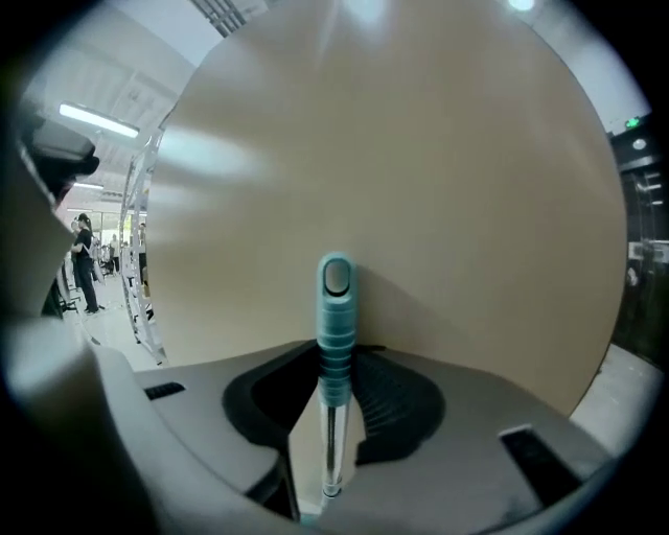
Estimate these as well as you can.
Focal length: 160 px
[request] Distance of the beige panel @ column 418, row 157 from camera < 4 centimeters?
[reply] No.
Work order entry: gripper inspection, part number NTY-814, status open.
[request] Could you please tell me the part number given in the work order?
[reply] NTY-814
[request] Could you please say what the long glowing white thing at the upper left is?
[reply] A ceiling light
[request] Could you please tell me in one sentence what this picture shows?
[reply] A wide-angle view from a gripper shows its dark fingertips around a teal and silver pen-like object, in front of a plain beige surface in a brightly lit room.
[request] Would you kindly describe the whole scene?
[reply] The view is through a fisheye lens, with a grey gripper with black fingertips at the bottom and a smooth beige surface filling the middle. A slim teal item with a silver lower part is between the fingertips. On the left, a person in dark clothes stands in a bright room with strip lights, and a dark area is visible on the right.
